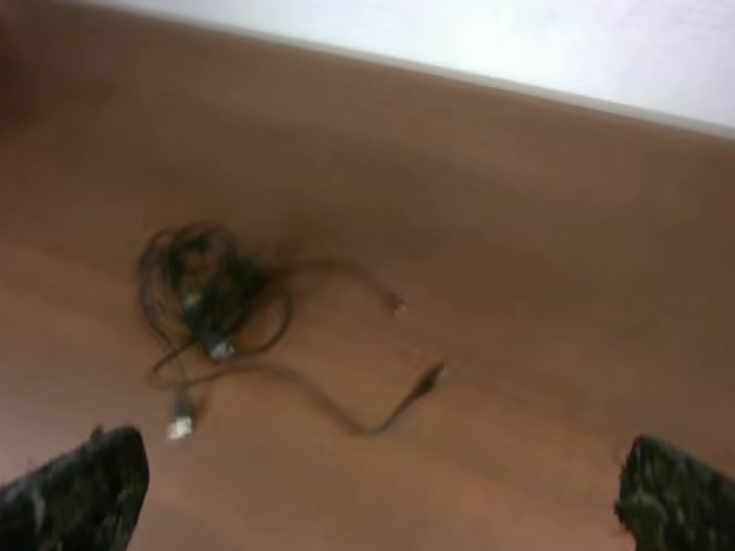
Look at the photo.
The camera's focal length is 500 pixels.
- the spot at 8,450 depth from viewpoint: 45.6 cm
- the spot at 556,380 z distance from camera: 44.2 cm
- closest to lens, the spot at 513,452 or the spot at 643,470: The spot at 643,470
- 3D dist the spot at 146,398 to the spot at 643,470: 46.8 cm
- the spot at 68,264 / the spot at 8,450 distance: 19.9 cm
